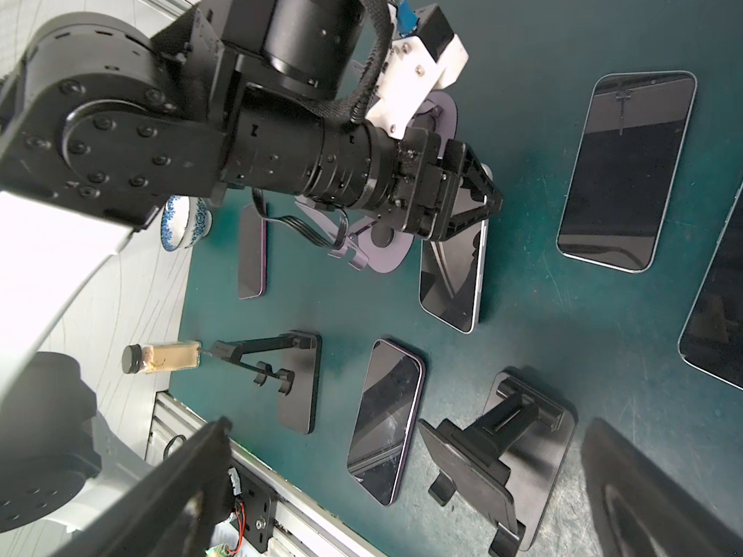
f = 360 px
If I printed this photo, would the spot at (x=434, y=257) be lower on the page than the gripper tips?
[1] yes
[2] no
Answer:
[2]
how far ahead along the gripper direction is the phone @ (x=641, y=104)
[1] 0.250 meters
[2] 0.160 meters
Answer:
[1]
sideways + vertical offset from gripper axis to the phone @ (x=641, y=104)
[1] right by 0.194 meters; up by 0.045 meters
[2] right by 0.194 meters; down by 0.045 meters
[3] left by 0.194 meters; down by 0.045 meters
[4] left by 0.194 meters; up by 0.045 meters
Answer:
[1]
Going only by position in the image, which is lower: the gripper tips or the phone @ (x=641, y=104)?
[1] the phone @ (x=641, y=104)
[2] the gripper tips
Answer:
[2]
